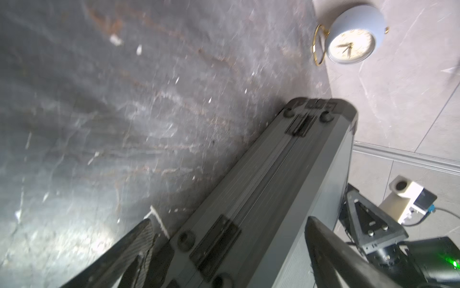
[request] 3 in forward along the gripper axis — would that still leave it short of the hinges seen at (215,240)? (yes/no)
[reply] no
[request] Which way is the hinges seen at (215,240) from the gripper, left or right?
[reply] left
